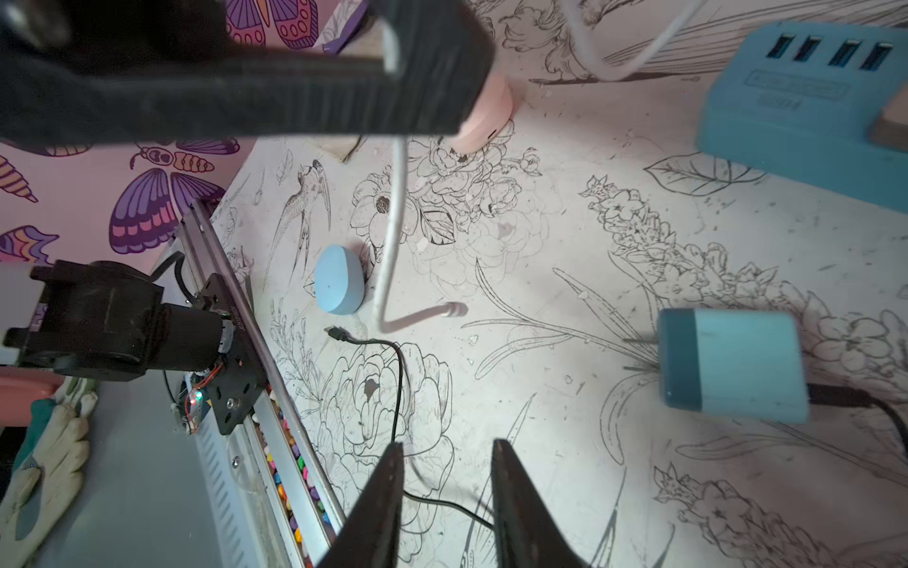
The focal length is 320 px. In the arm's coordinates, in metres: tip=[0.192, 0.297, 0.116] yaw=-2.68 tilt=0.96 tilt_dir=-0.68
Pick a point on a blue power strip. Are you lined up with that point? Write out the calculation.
Blue power strip: pixel (805, 87)
Spot straight below the gripper: (544, 439)
Offset right in the picture: about 0.137 m
Offset up in the picture: about 0.135 m
Picture right, in the arm's axes = (cos(yaw), sin(yaw)) = (cos(-2.68), sin(-2.68)) = (-0.895, -0.445)
Picture up, in the arm's axes = (-sin(yaw), cos(yaw)) = (0.445, -0.895)
Move = offset right * picture right + offset up * picture up = 0.137 * (-0.895, -0.445) + 0.135 * (0.445, -0.895) = (-0.063, -0.182) m
Target = tip + move = (0.192, 0.297) + (-0.063, -0.182) = (0.129, 0.115) m
Distance to move = sqrt((-0.063)^2 + (-0.182)^2) = 0.193 m
Lined up (within 0.02 m)? 0.193 >= 0.02, so no
